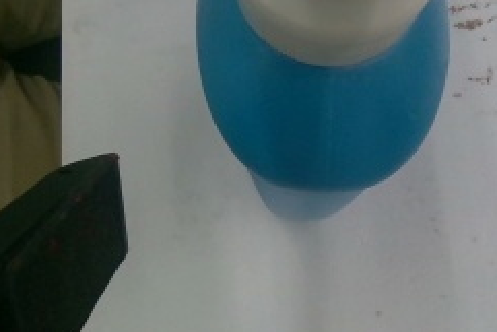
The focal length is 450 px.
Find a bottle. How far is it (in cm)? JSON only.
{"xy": [322, 19], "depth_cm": 5.9}
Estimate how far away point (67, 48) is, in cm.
26.0
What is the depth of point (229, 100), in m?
0.085
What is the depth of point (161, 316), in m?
0.233
